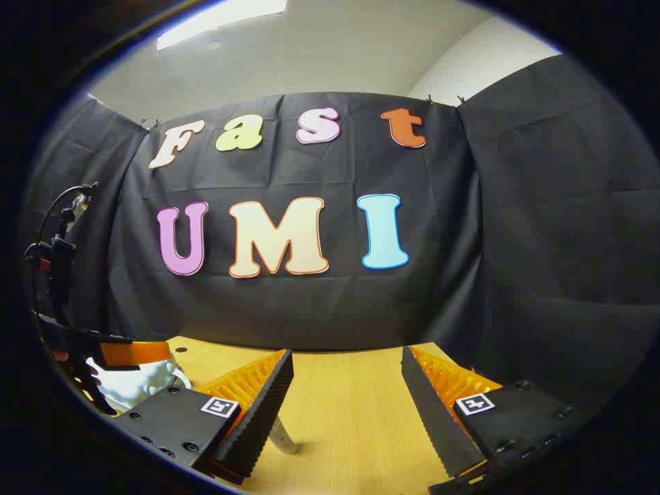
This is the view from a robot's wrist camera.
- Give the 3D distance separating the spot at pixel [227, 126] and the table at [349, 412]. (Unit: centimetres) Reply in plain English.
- roughly 149.3 centimetres
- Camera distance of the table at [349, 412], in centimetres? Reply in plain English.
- I'd estimate 40.2 centimetres.
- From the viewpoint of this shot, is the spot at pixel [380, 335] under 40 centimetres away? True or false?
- False.
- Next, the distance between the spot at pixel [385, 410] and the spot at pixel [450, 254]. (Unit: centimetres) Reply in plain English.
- Estimated: 70.3 centimetres.
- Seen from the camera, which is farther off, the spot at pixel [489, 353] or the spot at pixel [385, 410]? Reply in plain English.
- It would be the spot at pixel [489, 353].
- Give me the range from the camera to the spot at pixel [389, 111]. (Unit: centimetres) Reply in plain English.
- The depth is 98.0 centimetres.
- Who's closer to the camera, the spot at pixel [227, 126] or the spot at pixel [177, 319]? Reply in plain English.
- The spot at pixel [177, 319] is closer.
